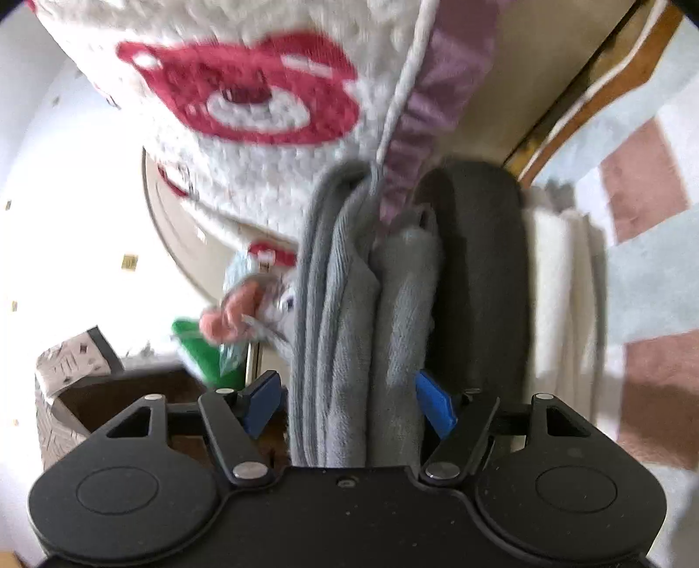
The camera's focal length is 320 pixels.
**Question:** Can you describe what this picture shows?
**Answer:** A black gripper is positioned around folded grey fabric, with other folded fabrics, a fluffy red-and-white patterned blanket and a checked surface nearby.

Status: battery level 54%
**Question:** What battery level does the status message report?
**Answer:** 54%

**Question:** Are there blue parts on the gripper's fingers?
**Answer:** Yes, the gripper's fingers have blue tips.

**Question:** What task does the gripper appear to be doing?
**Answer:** Handling folded clothes or cloths

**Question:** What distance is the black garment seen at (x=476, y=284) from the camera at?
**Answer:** 0.181 meters

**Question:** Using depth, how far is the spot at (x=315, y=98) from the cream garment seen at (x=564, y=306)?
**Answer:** 0.274 meters

